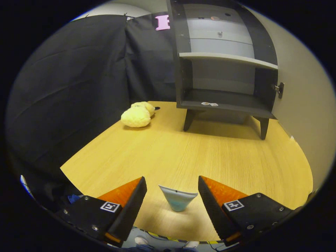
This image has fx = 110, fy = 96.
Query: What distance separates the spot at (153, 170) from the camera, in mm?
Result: 266 mm
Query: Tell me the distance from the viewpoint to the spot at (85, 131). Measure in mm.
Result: 701 mm
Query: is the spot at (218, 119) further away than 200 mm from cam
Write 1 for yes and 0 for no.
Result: 1
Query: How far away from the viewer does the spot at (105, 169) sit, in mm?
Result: 274 mm
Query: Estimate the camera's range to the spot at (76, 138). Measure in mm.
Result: 634 mm
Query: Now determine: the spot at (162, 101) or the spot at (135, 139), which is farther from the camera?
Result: the spot at (162, 101)
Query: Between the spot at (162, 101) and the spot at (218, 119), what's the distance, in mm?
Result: 577 mm
